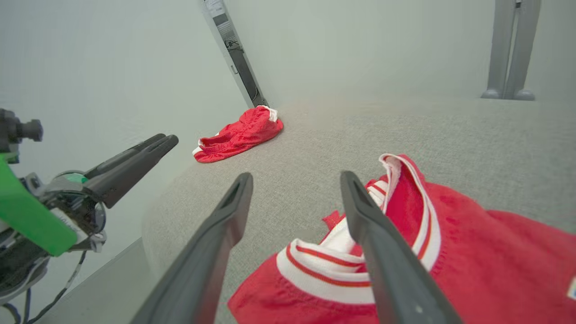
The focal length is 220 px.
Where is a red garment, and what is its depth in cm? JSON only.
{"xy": [258, 125], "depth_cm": 41.9}
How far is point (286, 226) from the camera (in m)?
0.25
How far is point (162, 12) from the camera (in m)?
0.73
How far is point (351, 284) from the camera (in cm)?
14.0
